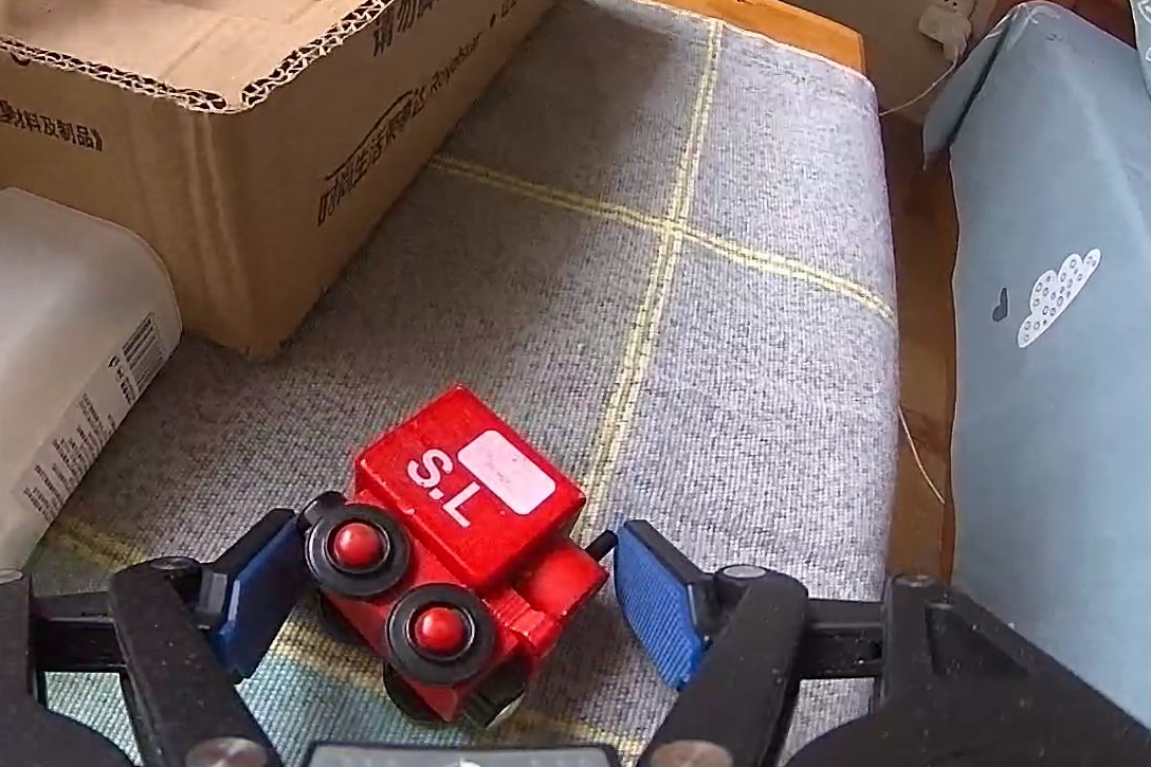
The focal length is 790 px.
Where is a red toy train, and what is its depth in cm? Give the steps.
Location: (455, 566)
Edge pixels: (355, 466), (547, 655)
Size in the image = sqrt((547 - 355)^2 + (655 - 466)^2) = 269 px
Actual size: about 4.6 cm
Distance from the camera = focal length * actual size / size in the image = 790 * 4.6 / 269 = 13.5 cm
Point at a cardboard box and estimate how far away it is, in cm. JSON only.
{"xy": [220, 98], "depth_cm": 13.5}
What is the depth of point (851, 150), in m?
0.278
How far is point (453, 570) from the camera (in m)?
0.125
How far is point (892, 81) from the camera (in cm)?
119.9
